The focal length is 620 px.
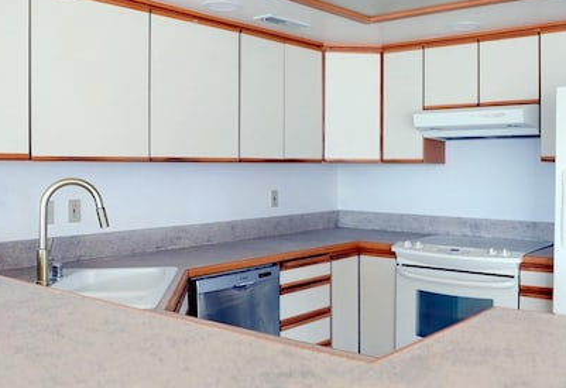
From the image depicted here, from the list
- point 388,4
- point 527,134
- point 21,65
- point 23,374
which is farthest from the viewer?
point 527,134

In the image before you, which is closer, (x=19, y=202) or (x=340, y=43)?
(x=19, y=202)

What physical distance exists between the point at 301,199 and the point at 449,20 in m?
1.60

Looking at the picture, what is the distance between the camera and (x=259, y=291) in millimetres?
3113

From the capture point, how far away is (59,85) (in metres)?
2.61

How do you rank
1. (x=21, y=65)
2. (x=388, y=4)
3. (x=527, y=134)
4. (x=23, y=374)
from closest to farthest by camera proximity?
1. (x=23, y=374)
2. (x=21, y=65)
3. (x=388, y=4)
4. (x=527, y=134)

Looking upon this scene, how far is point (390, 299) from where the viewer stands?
3659 millimetres

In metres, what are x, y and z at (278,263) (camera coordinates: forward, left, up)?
(3.24, 0.02, -0.36)

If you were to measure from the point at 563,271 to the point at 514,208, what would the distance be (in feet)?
3.09

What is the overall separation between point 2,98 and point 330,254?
191 cm

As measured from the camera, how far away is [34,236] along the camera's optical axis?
2.82m

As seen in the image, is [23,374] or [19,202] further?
[19,202]

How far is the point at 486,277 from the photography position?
10.5 feet

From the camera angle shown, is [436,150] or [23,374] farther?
[436,150]

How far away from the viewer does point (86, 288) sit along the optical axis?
269 centimetres

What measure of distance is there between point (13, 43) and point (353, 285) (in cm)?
227

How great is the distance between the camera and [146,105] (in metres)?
2.94

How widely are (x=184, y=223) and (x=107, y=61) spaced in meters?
1.06

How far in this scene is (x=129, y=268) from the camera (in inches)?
109

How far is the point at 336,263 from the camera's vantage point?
3643mm

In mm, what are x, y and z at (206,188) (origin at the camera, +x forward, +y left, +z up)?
(3626, 437, 33)

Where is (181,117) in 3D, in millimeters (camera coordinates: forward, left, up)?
(3105, 498, 376)

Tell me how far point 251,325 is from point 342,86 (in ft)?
5.59
